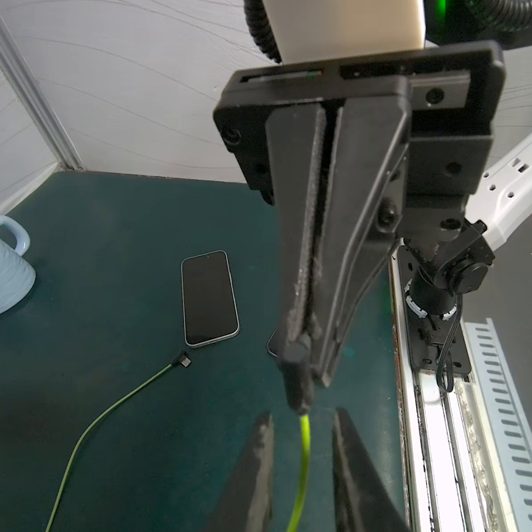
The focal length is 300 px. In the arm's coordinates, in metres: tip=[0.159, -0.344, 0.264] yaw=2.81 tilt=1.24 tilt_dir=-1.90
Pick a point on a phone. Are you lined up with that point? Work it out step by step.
Phone: pixel (209, 299)
Going straight down, the gripper lands at: (302, 429)
Error right in the image: about -0.138 m
Error up in the image: about 0.236 m
Image right, in the arm's axes = (cos(yaw), sin(yaw)) = (cos(2.81), sin(2.81)) = (-0.946, 0.326)
Image up, in the arm's axes = (-sin(yaw), cos(yaw)) = (-0.326, -0.946)
Move = error right * image right + error up * image up = -0.138 * (-0.946, 0.326) + 0.236 * (-0.326, -0.946) = (0.054, -0.268) m
New position = tip + move = (0.159, -0.344) + (0.054, -0.268) = (0.213, -0.612) m
Distance to move = sqrt(0.054^2 + (-0.268)^2) = 0.273 m
Lined up (within 0.02 m)? 0.273 >= 0.02, so no
